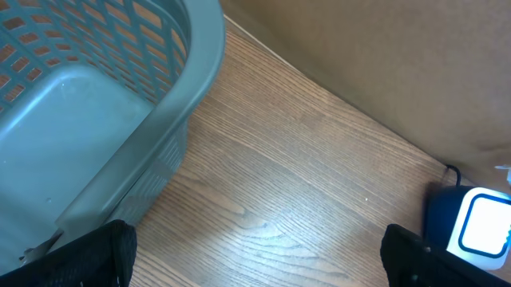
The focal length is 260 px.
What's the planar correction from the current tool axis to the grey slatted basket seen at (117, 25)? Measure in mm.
Go 134mm to the left and 67mm up.

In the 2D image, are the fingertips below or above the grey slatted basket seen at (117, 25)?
The fingertips appear below the grey slatted basket seen at (117, 25) in the 2D image.

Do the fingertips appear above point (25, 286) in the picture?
Yes.

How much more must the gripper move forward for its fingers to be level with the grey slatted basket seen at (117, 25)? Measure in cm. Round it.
20cm ahead.

